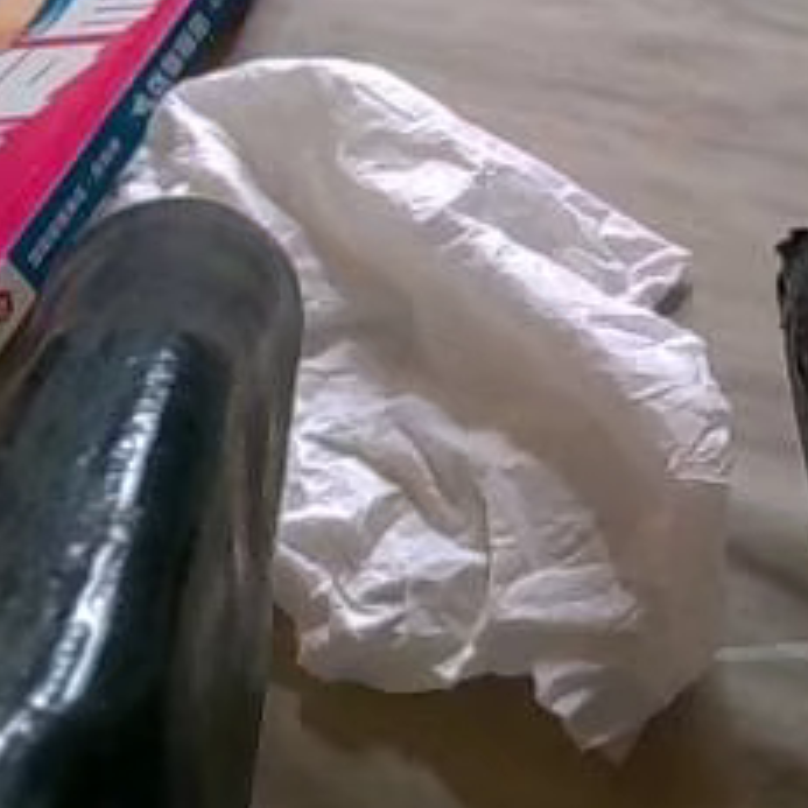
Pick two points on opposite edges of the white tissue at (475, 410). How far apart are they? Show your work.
True span ≈ 13.6 cm
Edges: (335, 60), (612, 751)
Span in the image = √((612 − 335)² + (751 − 60)²) = 744 px
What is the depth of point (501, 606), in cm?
21.9
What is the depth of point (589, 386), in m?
0.229
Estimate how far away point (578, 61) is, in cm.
30.0
